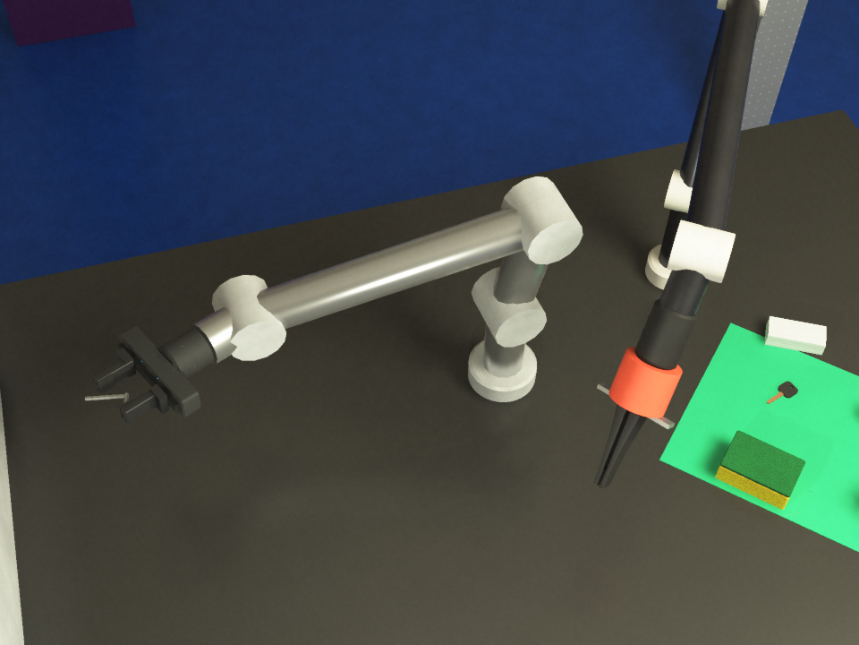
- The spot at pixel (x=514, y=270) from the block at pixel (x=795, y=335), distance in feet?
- About 1.6 feet
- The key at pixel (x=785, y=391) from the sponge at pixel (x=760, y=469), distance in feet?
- About 0.6 feet
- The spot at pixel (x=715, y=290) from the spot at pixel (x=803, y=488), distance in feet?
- About 1.2 feet
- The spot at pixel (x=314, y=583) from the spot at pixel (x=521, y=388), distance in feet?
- About 1.3 feet
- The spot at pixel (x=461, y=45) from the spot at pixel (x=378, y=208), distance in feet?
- About 5.3 feet
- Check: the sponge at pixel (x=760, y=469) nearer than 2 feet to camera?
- No
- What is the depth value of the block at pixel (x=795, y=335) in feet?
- About 5.7 feet
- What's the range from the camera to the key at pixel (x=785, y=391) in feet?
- About 5.6 feet
